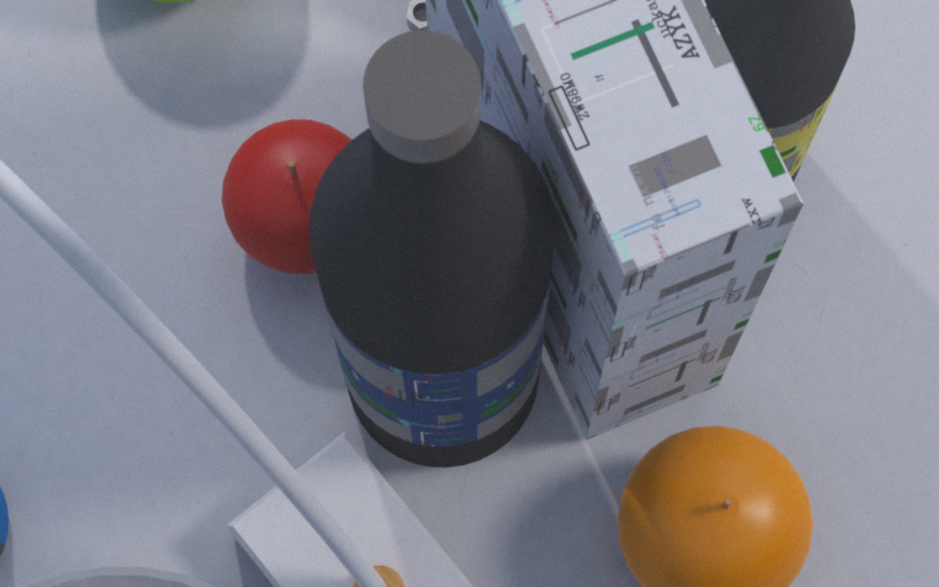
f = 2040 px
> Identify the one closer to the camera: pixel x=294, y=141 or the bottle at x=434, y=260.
The bottle at x=434, y=260
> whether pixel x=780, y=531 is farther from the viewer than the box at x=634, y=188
Yes
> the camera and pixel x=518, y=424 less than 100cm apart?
Yes
